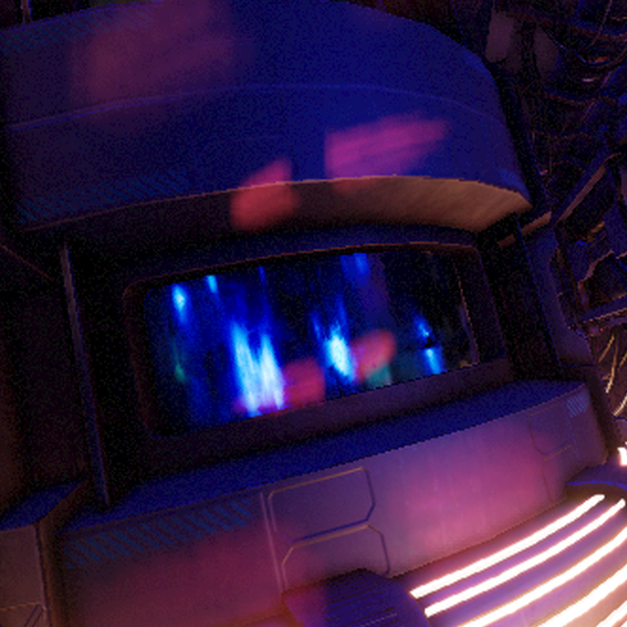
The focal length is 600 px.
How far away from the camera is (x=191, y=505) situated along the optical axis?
3264mm

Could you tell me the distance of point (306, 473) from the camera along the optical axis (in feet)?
11.1

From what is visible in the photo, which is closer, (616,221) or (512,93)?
(512,93)

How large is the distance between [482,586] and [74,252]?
293cm

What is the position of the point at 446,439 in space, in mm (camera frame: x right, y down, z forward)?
(814, 755, 3695)

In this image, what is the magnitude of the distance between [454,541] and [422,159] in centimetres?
248

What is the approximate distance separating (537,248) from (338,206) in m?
2.98

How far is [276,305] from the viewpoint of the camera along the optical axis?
4.28 metres

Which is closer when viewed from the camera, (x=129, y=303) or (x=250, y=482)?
(x=250, y=482)

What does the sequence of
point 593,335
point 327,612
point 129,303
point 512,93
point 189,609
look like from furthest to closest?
point 593,335, point 512,93, point 129,303, point 189,609, point 327,612

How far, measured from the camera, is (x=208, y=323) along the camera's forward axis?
13.8 feet

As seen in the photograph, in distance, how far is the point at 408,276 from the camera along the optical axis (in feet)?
16.0

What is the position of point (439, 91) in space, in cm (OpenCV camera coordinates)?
(96, -169, 448)

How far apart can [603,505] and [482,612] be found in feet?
4.61

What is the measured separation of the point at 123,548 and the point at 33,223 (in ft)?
6.17

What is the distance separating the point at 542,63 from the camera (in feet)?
33.6

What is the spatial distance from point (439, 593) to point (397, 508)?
1.83ft

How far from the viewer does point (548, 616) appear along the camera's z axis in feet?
10.1

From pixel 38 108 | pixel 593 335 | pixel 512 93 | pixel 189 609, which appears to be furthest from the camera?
pixel 593 335

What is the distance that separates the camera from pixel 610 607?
3.34 m

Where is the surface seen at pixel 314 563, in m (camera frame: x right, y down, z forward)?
(0.01, 1.33, 3.31)

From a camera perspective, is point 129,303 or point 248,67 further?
point 129,303

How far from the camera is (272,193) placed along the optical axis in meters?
3.73
